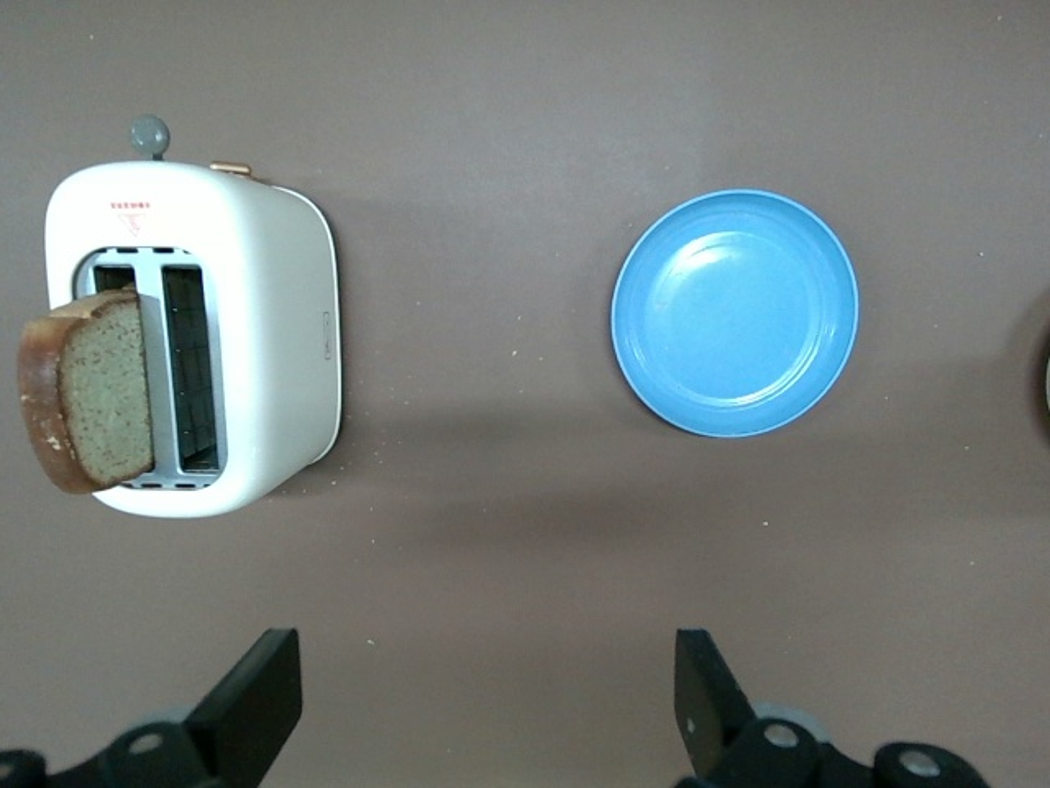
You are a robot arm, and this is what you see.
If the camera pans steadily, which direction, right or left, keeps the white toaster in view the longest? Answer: left
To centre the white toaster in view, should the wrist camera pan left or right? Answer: left
